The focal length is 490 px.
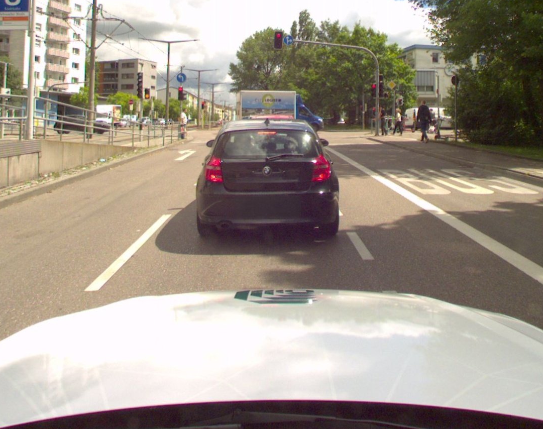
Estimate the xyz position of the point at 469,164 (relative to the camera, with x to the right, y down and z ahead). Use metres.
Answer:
(5.47, -1.40, 13.51)

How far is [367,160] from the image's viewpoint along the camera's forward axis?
49.2 feet

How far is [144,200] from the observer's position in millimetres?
8598

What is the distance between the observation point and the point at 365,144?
73.0 ft

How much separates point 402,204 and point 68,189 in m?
6.42

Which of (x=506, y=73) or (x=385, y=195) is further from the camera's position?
(x=506, y=73)

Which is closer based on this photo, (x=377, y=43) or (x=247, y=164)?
(x=247, y=164)

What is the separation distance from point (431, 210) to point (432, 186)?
2.52 meters

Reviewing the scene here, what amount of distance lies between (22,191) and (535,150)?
614 inches

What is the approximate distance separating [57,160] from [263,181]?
7.62 m

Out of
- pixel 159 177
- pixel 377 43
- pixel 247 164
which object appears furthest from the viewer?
pixel 377 43

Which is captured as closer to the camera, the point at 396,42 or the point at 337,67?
the point at 396,42

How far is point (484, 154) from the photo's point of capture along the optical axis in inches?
599

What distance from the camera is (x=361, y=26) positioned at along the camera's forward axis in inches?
2228

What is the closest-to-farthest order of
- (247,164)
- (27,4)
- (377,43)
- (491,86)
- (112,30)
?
(247,164)
(27,4)
(491,86)
(112,30)
(377,43)

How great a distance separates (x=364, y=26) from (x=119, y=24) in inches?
1480

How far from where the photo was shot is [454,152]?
16027mm

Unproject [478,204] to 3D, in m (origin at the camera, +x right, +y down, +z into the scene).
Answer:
(3.31, -0.20, 7.95)

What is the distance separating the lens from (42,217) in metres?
7.20

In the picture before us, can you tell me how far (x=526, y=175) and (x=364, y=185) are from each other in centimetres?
367

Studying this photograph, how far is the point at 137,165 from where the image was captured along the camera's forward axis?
1405 centimetres

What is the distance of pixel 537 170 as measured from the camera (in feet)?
35.7

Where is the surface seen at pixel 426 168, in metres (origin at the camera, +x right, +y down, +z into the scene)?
(4.08, -1.24, 12.88)
